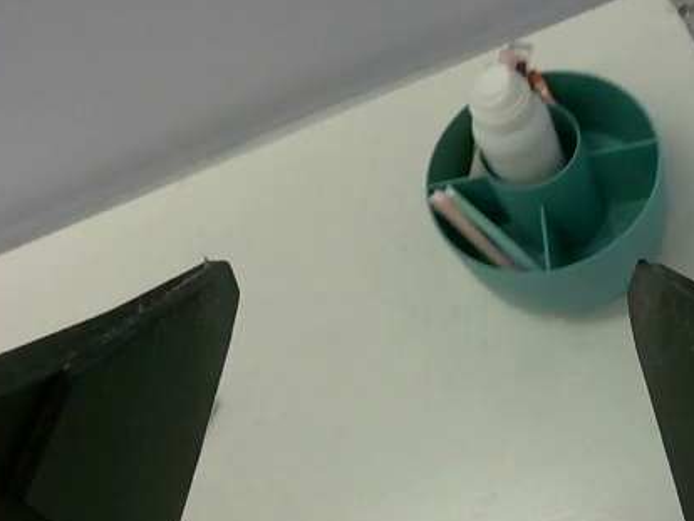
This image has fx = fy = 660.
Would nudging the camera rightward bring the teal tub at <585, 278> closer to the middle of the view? yes
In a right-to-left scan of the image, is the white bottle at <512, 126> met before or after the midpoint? before
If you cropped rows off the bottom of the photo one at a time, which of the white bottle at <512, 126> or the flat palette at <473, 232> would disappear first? the flat palette
